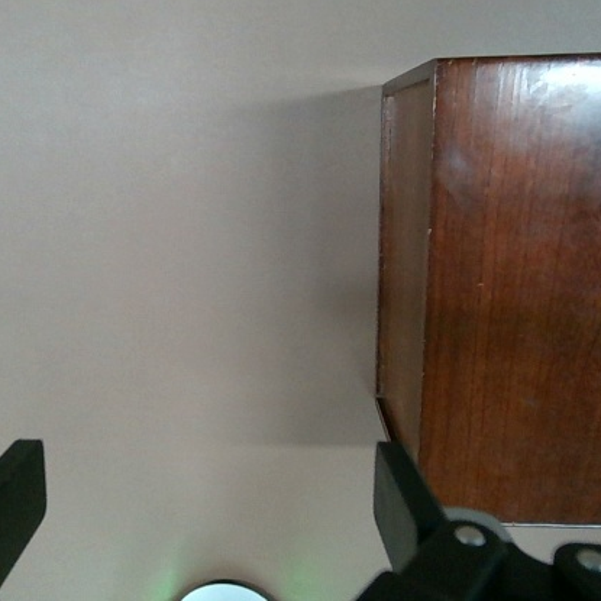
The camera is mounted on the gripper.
Seen from the gripper's frame, the fingertips reach the box at (559, 283) by moving 22.7cm to the right, 2.7cm up and 22.5cm forward.
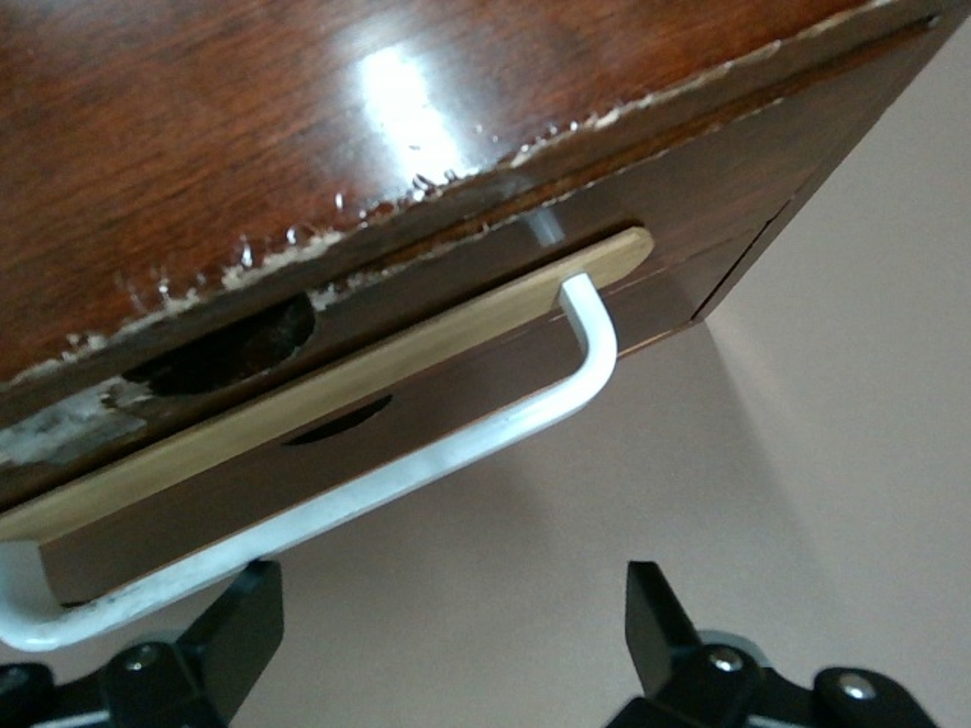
Seen from the gripper's frame, the fingertips reach the handle at (455, 455) by moving 0.2cm to the right, 4.4cm up and 2.1cm back.
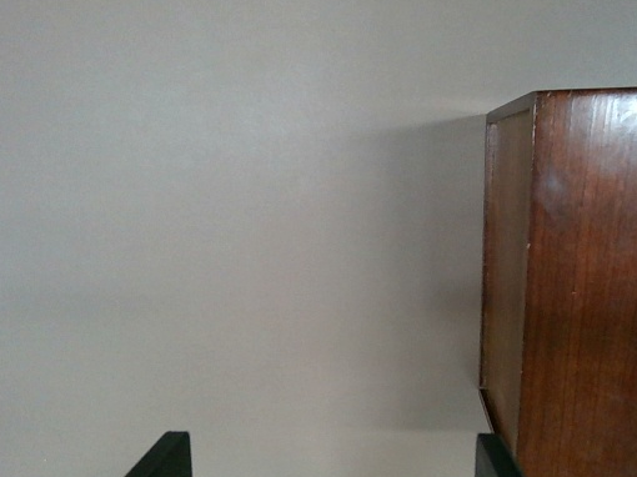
Seen from the gripper's frame, the fingertips reach the box at (635, 282) by moving 22.0cm to the right, 3.9cm up and 21.3cm forward.
